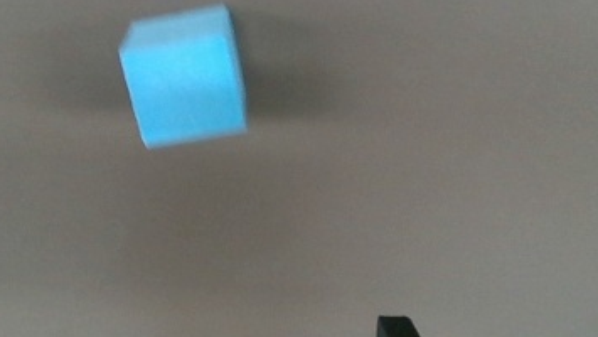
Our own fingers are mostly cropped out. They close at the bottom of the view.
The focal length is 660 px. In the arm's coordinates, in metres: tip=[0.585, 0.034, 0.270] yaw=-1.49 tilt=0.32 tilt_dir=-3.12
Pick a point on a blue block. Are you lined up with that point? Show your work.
Blue block: pixel (184, 74)
Going straight down, the gripper lands at: (214, 34)
Error right in the image ~ -0.018 m
Error up in the image ~ -0.022 m
Image right, in the arm's axes = (cos(yaw), sin(yaw)) = (cos(-1.49), sin(-1.49)) = (0.081, -0.997)
Image up, in the arm's axes = (-sin(yaw), cos(yaw)) = (0.997, 0.081)
Move = error right * image right + error up * image up = -0.018 * (0.081, -0.997) + (-0.022) * (0.997, 0.081) = (-0.023, 0.016) m
New position = tip + move = (0.585, 0.034) + (-0.023, 0.016) = (0.562, 0.050) m
Distance to move = sqrt((-0.023)**2 + 0.016**2) = 0.028 m
Lined up (within 0.02 m)? 0.028 >= 0.02, so no
